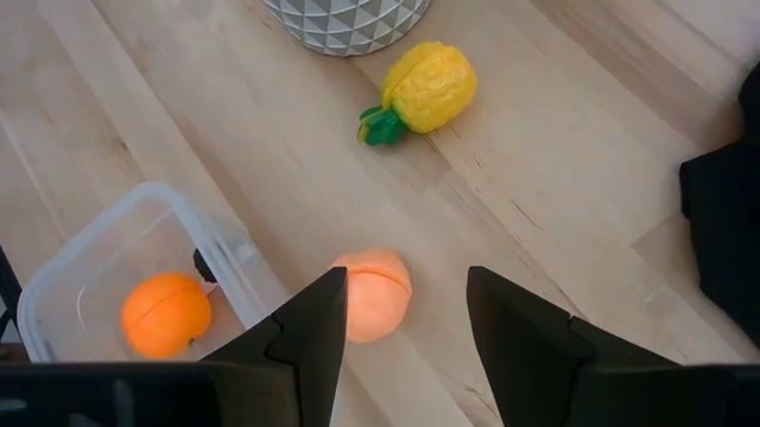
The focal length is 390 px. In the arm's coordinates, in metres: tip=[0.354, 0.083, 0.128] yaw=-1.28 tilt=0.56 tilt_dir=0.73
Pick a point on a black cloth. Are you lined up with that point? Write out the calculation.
Black cloth: at (721, 173)
Going straight down, the gripper lands at: (451, 274)
Error right in the image ≈ 0.147 m
Error up in the image ≈ 0.055 m
Image right, in the arm's axes = (cos(yaw), sin(yaw)) = (cos(-1.28), sin(-1.28)) = (0.287, -0.958)
Image up, in the arm's axes = (-sin(yaw), cos(yaw)) = (0.958, 0.287)
Move = error right · image right + error up · image up = 0.147 · (0.287, -0.958) + 0.055 · (0.958, 0.287) = (0.095, -0.125) m
Goal = tip + move = (0.354, 0.083) + (0.095, -0.125) = (0.449, -0.042) m
Distance to move = √(0.095² + (-0.125)²) = 0.157 m
Lined up (within 0.02 m)? 0.157 ≥ 0.02, so no
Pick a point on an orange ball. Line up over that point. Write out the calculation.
Orange ball: at (168, 306)
Going straight down, the gripper lands at: (451, 274)
Error right in the image ≈ -0.171 m
Error up in the image ≈ -0.021 m
Image right, in the arm's axes = (cos(yaw), sin(yaw)) = (cos(-1.28), sin(-1.28)) = (0.287, -0.958)
Image up, in the arm's axes = (-sin(yaw), cos(yaw)) = (0.958, 0.287)
Move = error right · image right + error up · image up = -0.171 · (0.287, -0.958) + (-0.021) · (0.958, 0.287) = (-0.069, 0.158) m
Goal = tip + move = (0.354, 0.083) + (-0.069, 0.158) = (0.285, 0.241) m
Distance to move = √((-0.069)² + 0.158²) = 0.172 m
Lined up to begin with (within 0.02 m)? 0.172 ≥ 0.02, so no
